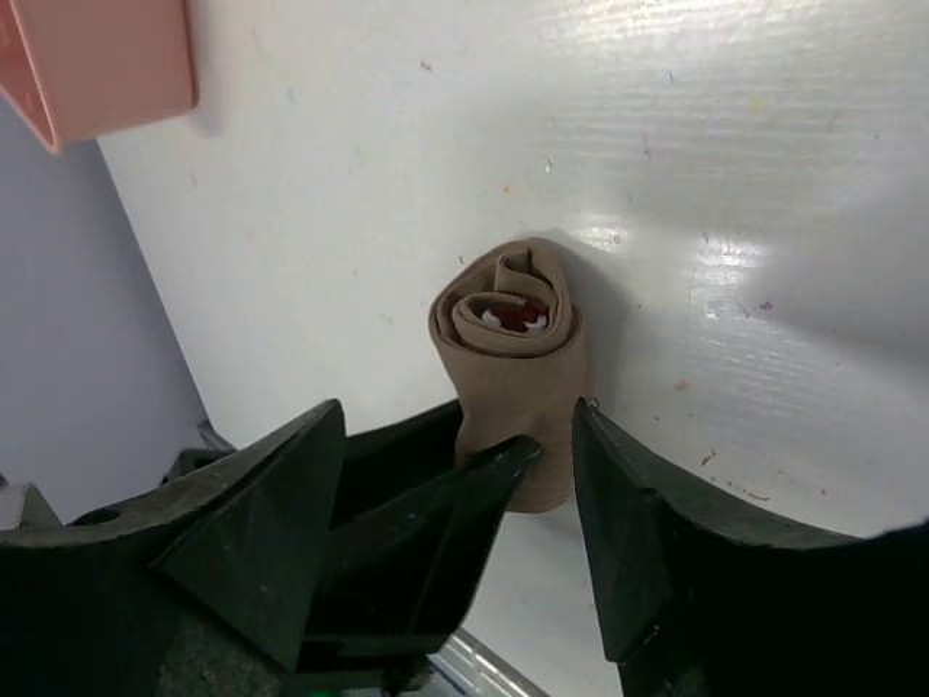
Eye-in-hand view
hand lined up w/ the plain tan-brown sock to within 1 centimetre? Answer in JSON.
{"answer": false}
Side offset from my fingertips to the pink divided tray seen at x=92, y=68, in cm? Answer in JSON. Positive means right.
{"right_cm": -19.9}
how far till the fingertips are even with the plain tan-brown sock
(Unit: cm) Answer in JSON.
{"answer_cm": 2.9}
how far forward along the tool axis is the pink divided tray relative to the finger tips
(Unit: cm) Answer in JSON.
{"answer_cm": 21.9}
